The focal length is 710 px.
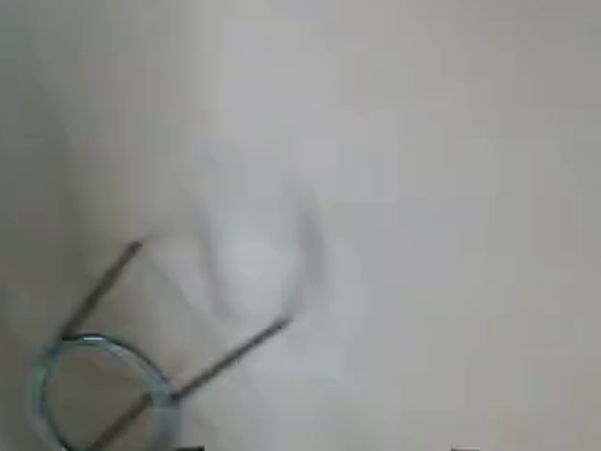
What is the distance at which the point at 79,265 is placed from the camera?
0.511 metres

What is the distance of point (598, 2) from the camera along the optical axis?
0.376 metres

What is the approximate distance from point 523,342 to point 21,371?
0.369m

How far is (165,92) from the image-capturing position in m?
0.459

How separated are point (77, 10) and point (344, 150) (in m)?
0.191

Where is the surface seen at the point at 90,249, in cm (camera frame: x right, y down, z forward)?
(-14.4, 1.7, 50.5)

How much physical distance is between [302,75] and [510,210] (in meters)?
0.151

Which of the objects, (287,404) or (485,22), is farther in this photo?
(287,404)

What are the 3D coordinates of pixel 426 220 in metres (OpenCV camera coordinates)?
(0.079, -0.003, 0.435)

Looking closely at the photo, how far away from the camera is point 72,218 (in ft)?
1.650

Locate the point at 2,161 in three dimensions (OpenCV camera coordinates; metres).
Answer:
(-0.203, -0.044, 0.506)

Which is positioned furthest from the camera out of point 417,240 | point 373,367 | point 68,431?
point 68,431

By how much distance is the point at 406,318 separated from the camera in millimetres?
456

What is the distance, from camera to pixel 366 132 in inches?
16.96

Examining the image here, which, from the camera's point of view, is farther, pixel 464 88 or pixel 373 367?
pixel 373 367

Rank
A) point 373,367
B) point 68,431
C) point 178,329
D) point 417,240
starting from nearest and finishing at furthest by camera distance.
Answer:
1. point 417,240
2. point 373,367
3. point 178,329
4. point 68,431

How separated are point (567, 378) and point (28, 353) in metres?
0.386

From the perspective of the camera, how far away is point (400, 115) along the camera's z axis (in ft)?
1.386

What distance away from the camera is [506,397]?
0.451 m

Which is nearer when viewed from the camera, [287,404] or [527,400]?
[527,400]

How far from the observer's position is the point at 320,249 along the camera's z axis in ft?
1.506

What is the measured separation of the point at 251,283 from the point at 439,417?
15.5cm
